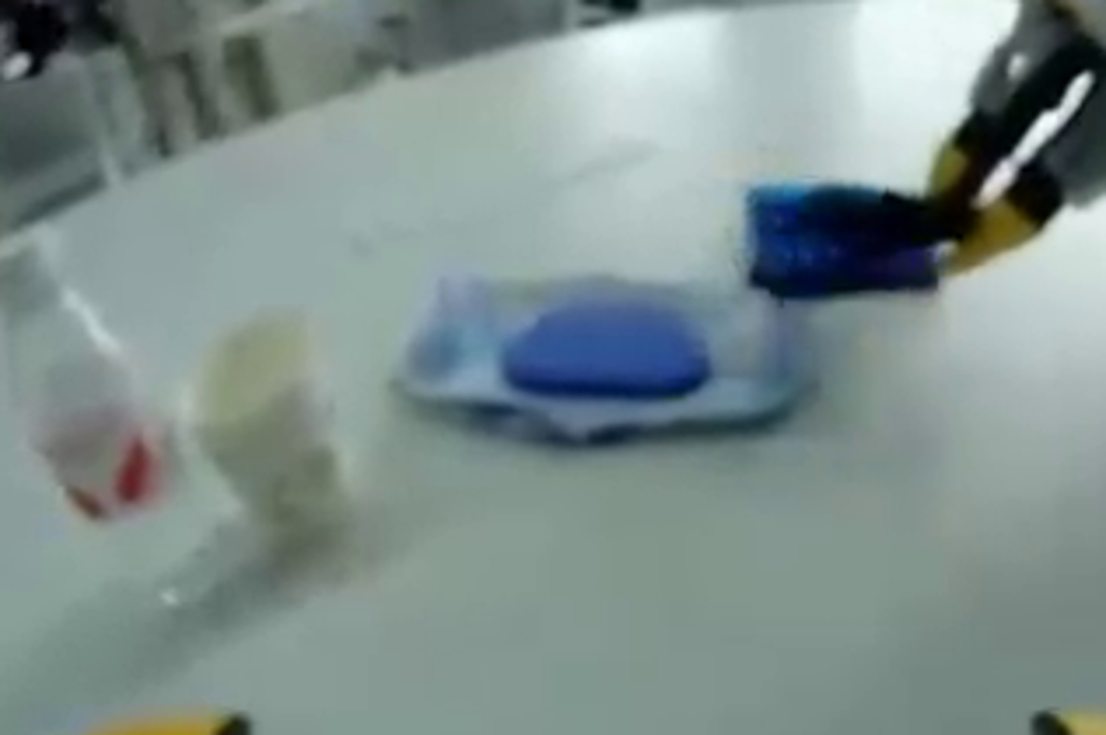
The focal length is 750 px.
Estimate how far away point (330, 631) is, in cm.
27.6
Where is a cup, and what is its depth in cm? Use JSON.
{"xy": [257, 397], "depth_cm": 27.5}
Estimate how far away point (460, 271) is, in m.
0.502
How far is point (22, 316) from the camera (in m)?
0.201
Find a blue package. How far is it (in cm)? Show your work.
Pixel: (621, 358)
Endpoints: (404, 360), (810, 360)
Size in the image = 810 - 404 = 406 px
Real size ≈ 21.1 cm
Distance = focal length × real size / size in the image = 750 × 21.1 / 406 = 39.0 cm
